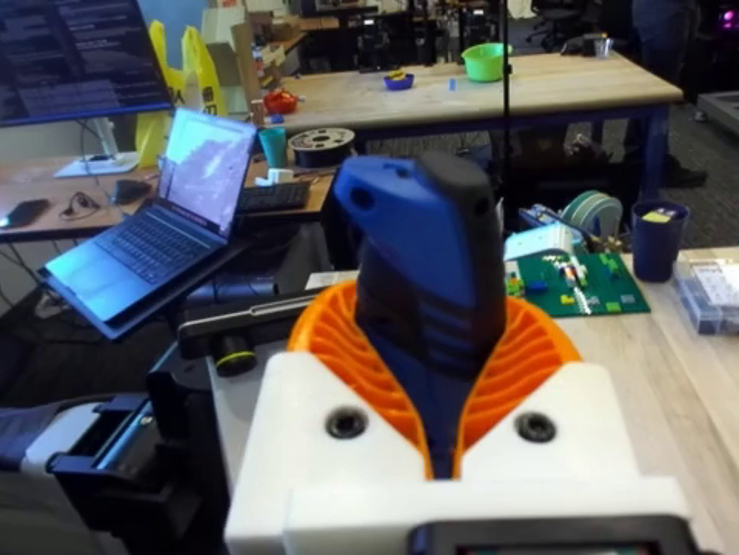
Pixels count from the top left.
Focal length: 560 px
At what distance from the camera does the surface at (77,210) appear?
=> Maybe 1600 millimeters.
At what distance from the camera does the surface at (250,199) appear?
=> Maybe 1500 millimeters.
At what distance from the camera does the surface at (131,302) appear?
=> Maybe 950 millimeters.
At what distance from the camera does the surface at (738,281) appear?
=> Maybe 699 millimeters.
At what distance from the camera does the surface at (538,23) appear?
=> Maybe 6357 millimeters.
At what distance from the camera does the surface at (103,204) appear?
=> Maybe 1610 millimeters.
